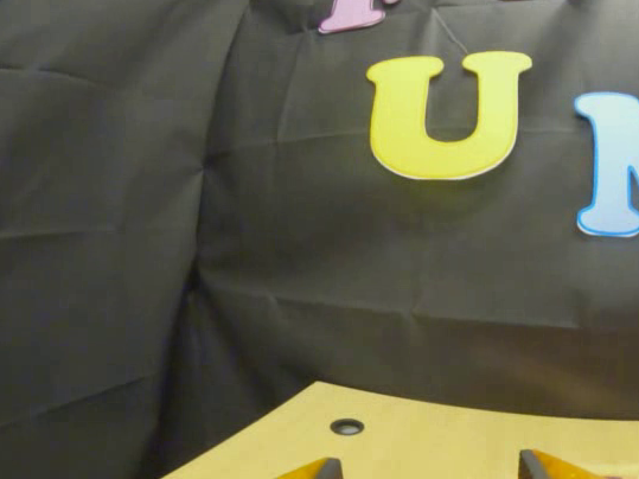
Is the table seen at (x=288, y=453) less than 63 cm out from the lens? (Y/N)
Y.
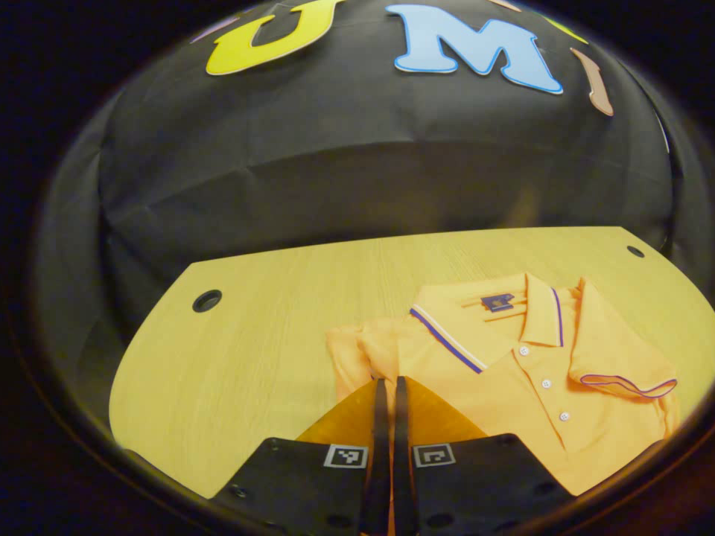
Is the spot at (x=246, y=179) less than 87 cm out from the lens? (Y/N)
Y.
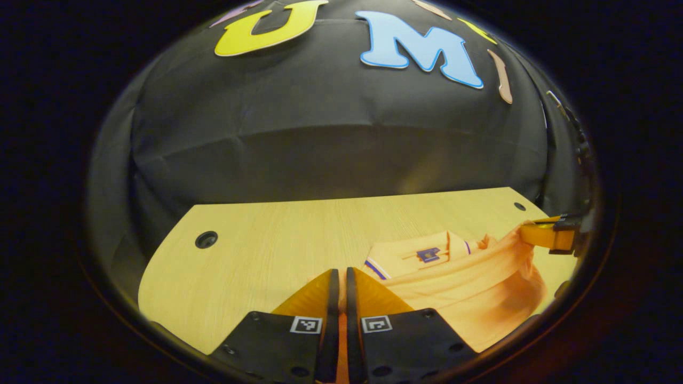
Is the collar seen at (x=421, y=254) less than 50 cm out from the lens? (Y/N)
Y.
